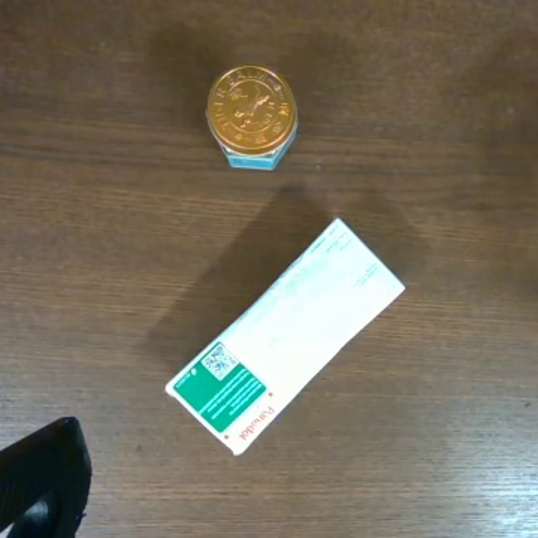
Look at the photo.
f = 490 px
Compute the x-y correction (tool frame, no approach) needed to point the gripper at the gold lid near (x=251, y=105). [centimetres]
Answer:
left by 3.4 centimeters and up by 4.3 centimeters
Would moving the gripper 9.6 centimeters in its pointing direction leave it still before the gold lid near (x=251, y=105)? Answer yes or no.
Answer:
yes
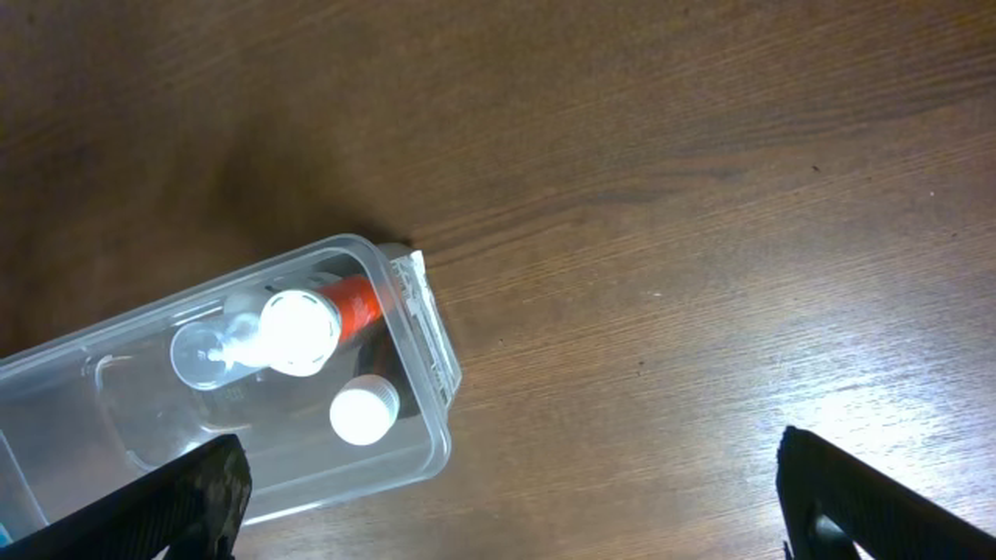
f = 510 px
Would moving the gripper 20 centimeters in its pointing direction leave it still before the white cap near (x=364, y=406)? Answer yes or no.
Answer:
no
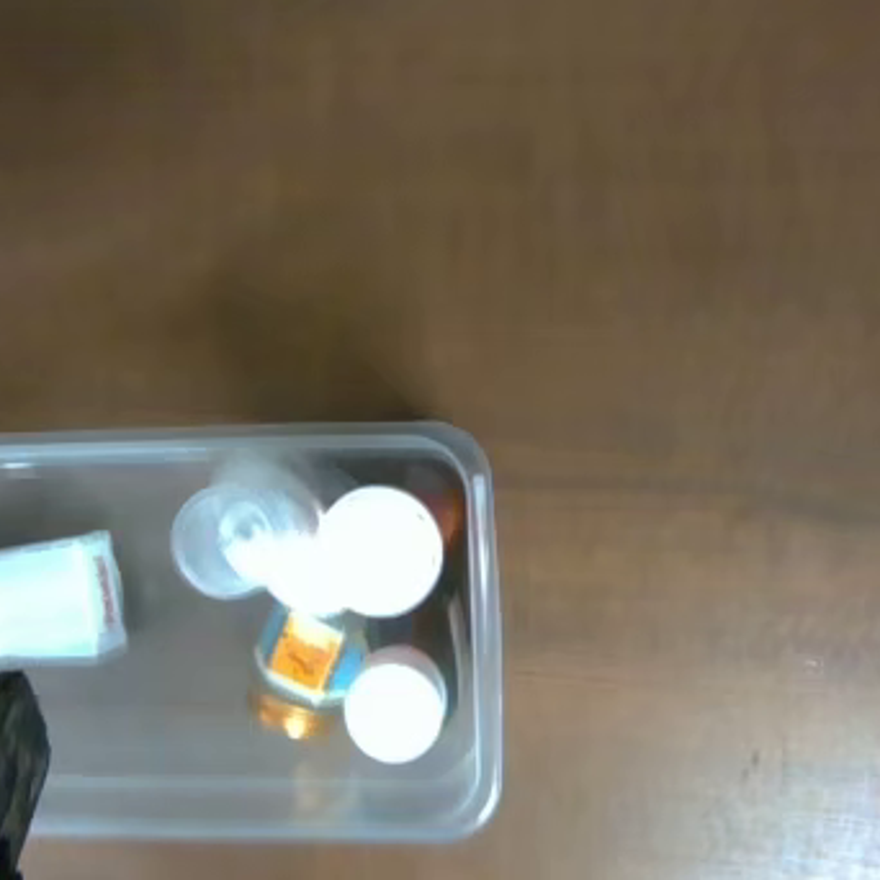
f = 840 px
Would moving the gripper 7.5 centimeters in its pointing direction leave it still before the white cap near (x=397, y=688)? Answer yes or no.
Answer:
yes
